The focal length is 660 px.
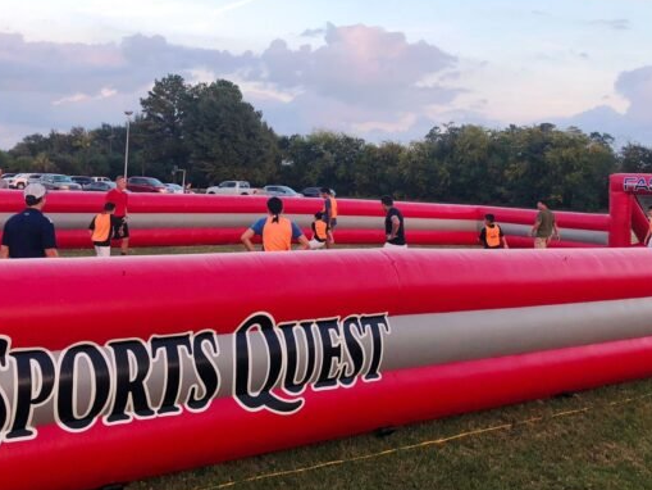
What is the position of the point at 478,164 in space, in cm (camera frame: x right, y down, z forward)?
(1200, -631, 5238)

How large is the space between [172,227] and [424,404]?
397 inches

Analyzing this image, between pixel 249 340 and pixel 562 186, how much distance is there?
155 feet

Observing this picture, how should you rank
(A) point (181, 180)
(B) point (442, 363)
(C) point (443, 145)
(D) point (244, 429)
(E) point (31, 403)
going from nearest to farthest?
(E) point (31, 403), (D) point (244, 429), (B) point (442, 363), (C) point (443, 145), (A) point (181, 180)

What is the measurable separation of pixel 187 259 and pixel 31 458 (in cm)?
129

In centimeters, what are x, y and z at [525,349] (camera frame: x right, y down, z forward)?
(152, 80, 509)

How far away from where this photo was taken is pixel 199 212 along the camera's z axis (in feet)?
46.6

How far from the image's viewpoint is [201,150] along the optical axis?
64.8 meters

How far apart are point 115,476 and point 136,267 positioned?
3.52ft

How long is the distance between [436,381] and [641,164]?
2119 inches

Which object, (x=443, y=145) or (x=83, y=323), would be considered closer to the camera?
(x=83, y=323)

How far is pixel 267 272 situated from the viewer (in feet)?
12.8

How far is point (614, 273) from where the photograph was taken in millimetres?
5713

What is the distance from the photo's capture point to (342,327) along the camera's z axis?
4171 millimetres

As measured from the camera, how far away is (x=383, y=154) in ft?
190

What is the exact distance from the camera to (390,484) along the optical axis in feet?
12.4

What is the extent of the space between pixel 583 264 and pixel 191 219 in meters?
9.89

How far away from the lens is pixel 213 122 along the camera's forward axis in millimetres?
65515

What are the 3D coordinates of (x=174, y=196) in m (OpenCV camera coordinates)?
(-3.18, -1.01, 13.85)

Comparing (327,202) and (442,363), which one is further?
(327,202)

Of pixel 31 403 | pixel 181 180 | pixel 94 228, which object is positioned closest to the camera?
pixel 31 403

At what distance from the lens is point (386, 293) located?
4.32 meters

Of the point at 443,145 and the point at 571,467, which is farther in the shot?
the point at 443,145
